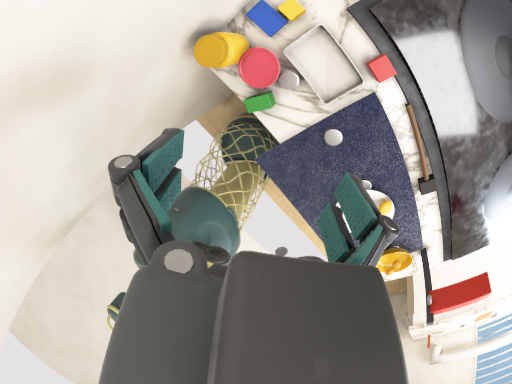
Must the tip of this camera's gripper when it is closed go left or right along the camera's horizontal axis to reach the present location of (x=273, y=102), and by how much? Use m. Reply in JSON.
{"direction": "right", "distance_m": 0.043}

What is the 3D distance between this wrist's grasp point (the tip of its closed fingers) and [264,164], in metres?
0.50

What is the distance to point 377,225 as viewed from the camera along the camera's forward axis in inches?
3.50

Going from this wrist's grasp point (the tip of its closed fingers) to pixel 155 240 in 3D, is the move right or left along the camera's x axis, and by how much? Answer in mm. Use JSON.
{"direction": "left", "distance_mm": 35}

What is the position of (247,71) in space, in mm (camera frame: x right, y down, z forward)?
(-21, -292, 411)

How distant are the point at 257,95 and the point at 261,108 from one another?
0.04m

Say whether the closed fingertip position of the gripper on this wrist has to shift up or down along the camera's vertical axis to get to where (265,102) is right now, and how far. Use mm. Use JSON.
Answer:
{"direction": "up", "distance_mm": 218}

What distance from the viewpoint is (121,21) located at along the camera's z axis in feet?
0.47

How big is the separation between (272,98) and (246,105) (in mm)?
71

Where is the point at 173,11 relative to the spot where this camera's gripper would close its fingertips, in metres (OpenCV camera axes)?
(-0.141, -0.294, 0.069)

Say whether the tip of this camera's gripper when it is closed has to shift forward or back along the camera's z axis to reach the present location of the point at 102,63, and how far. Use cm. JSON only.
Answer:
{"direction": "forward", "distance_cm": 5.1}

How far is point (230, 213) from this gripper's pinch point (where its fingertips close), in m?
0.86

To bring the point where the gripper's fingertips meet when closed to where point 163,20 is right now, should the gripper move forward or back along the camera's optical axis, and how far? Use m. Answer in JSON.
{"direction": "forward", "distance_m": 0.074}

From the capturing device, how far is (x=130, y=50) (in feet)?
0.71

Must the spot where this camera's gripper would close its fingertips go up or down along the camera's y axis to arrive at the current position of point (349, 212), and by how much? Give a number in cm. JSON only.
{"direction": "down", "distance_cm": 2.1}

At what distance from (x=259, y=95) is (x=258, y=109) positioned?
0.125 feet

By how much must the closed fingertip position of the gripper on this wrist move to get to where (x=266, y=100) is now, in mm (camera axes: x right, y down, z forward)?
(23, -222, 317)

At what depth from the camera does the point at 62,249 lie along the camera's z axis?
3.547 feet

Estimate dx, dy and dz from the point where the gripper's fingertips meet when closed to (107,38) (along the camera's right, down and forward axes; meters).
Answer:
(-0.208, -0.204, 0.016)

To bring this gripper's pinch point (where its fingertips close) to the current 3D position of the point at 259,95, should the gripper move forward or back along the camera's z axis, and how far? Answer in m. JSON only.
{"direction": "forward", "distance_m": 0.318}
